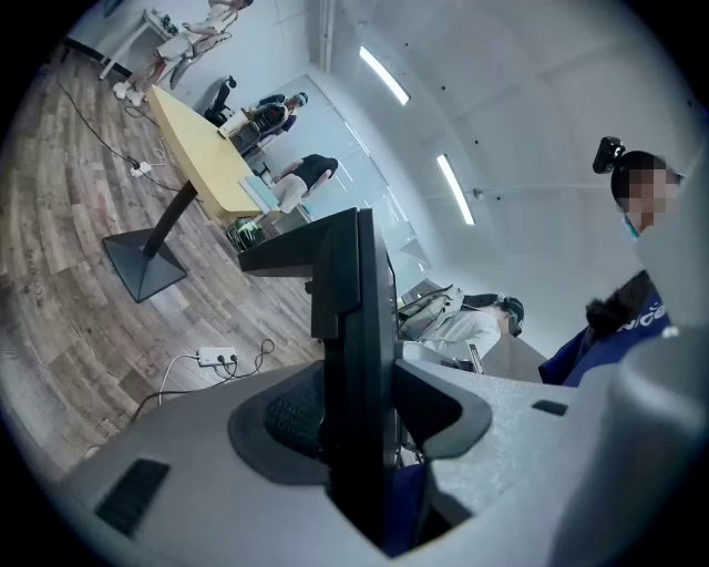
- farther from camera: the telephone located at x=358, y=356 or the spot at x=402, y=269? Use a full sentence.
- Ranking the telephone located at x=358, y=356 and the spot at x=402, y=269 by depth, the farther comes out as the spot at x=402, y=269.
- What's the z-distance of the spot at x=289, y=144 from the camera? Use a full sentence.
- The z-distance from the camera to the spot at x=289, y=144 is 2.585 meters.
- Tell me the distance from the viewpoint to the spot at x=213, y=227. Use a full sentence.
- Looking through the camera, the spot at x=213, y=227 is about 1.293 meters away.
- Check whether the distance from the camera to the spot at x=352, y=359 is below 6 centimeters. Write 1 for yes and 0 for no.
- 0
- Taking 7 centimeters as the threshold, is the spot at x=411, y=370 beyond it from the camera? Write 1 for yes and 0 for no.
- 1
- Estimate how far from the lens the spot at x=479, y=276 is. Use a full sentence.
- The distance between the lens and the spot at x=479, y=276 is 3.101 meters.
